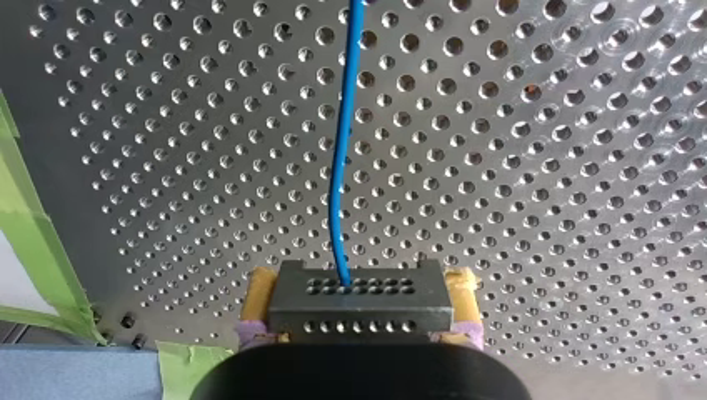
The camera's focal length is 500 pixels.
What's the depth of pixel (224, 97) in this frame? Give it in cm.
Around 26.5 centimetres

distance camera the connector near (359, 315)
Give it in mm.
Around 108 millimetres

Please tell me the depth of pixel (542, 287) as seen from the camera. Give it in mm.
Around 325 millimetres

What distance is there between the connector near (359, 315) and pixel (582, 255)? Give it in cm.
Around 23.7 centimetres

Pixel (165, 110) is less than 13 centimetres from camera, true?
No

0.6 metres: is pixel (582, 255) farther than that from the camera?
No

